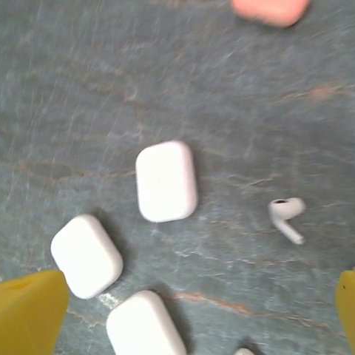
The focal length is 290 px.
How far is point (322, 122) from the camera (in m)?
0.21
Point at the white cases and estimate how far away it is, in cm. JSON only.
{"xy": [87, 254], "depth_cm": 21.4}
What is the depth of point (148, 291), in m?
0.21
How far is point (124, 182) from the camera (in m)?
0.24
